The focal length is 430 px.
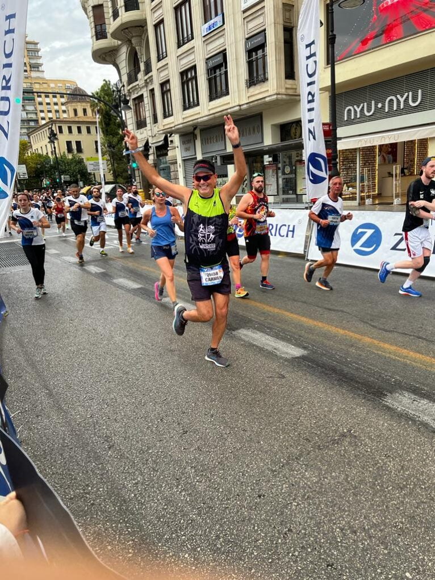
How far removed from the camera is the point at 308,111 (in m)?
8.88

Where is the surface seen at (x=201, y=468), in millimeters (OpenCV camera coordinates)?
(-109, 1201, 2891)

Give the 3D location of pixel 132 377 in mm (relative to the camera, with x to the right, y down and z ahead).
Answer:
(-871, 898, 4418)

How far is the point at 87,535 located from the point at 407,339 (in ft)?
13.0

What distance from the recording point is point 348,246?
9320mm

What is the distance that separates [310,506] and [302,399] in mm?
1322

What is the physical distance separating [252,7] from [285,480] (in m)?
25.5

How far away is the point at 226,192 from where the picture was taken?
4.37 m

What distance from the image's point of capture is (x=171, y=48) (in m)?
29.5

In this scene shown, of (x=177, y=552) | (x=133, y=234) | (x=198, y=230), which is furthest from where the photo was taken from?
(x=133, y=234)

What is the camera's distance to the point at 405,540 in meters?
2.21

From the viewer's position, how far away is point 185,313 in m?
4.94

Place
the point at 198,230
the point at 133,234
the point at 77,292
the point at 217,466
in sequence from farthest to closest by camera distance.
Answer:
the point at 133,234
the point at 77,292
the point at 198,230
the point at 217,466

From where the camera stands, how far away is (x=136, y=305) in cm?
725

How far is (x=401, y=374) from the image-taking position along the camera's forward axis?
407 centimetres

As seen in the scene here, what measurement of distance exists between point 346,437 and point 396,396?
810mm

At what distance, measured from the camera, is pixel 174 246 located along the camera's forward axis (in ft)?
22.4

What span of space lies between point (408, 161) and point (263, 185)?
16.7m

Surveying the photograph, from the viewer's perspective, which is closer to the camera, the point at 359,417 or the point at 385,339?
the point at 359,417

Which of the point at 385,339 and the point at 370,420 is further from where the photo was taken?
the point at 385,339

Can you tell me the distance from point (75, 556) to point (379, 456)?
2.26 metres

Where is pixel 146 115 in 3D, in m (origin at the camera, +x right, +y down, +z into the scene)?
(-6.00, -14.84, 36.53)

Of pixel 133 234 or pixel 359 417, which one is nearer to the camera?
pixel 359 417
